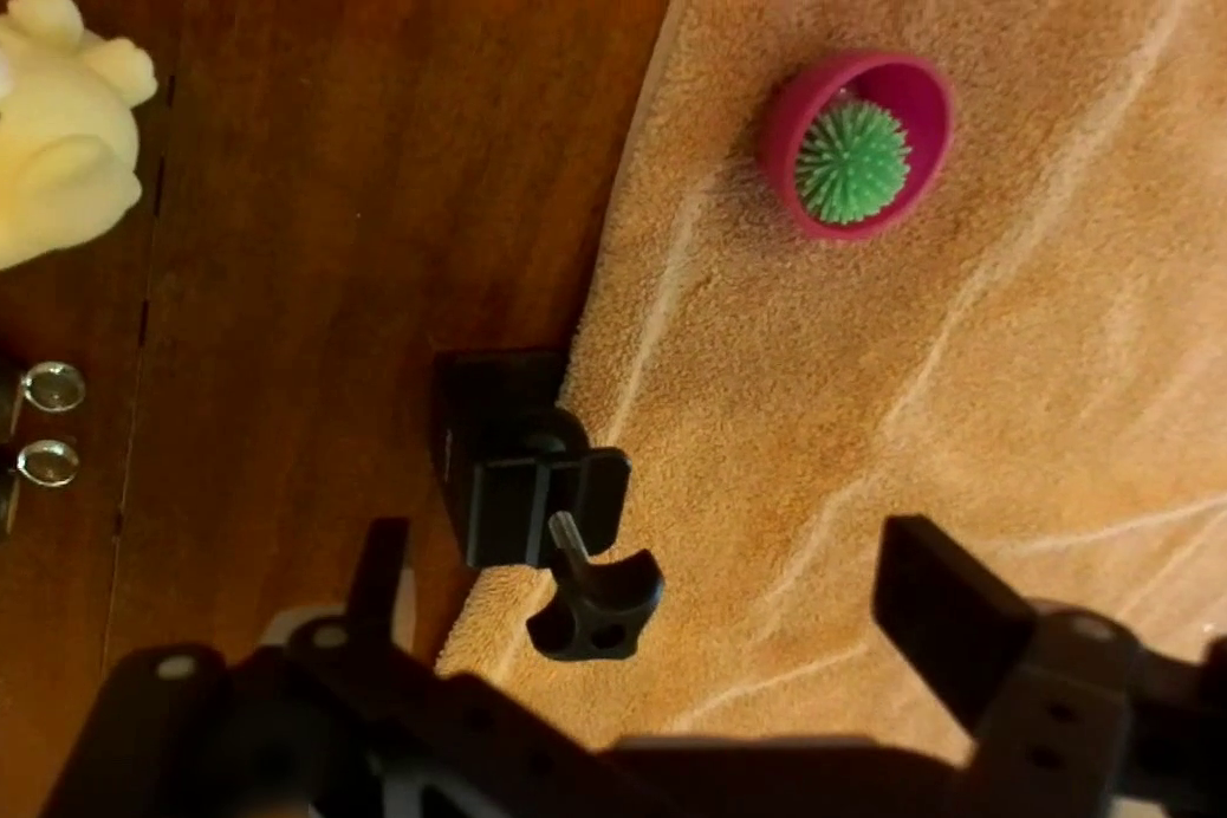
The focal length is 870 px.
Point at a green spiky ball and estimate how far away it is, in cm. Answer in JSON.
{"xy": [851, 161], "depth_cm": 27.5}
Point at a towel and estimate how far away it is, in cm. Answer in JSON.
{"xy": [967, 370], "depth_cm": 39.0}
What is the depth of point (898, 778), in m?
0.091
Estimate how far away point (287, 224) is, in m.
0.281
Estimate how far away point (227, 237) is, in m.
0.279
